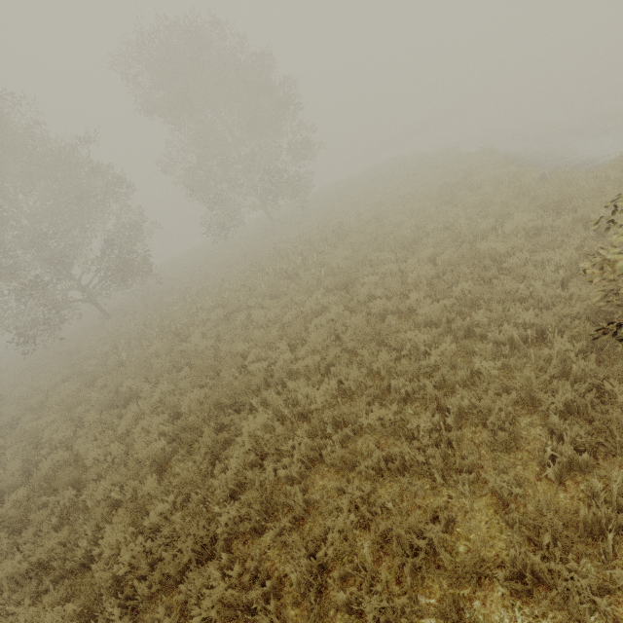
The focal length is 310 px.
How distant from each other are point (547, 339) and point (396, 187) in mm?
16256

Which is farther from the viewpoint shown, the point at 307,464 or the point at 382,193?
the point at 382,193

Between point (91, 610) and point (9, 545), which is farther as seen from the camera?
point (9, 545)

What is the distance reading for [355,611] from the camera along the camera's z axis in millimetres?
3293

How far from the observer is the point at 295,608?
3.55m

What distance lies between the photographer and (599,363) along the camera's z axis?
4.49 metres

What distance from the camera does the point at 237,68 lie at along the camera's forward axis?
20.2m

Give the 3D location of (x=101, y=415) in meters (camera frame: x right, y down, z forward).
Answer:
(-6.41, 3.17, 9.52)

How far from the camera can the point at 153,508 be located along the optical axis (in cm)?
521

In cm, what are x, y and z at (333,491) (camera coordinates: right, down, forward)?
(32, 262, 455)

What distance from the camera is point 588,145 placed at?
12398mm

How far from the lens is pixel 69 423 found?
30.0 ft

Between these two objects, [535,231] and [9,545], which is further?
[535,231]

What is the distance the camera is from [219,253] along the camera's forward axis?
78.8 ft

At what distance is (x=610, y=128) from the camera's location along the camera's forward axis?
13.1 metres

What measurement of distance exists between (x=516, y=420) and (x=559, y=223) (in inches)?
212

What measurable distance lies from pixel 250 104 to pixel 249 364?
67.5 feet

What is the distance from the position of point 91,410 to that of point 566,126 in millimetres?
24916

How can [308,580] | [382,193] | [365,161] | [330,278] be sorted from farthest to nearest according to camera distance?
[365,161] → [382,193] → [330,278] → [308,580]

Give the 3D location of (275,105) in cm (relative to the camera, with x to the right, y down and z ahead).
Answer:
(-236, -1369, 2072)

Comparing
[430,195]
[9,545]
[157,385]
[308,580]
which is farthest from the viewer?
[430,195]

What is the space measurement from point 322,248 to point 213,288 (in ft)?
19.4

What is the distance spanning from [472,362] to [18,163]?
80.0ft
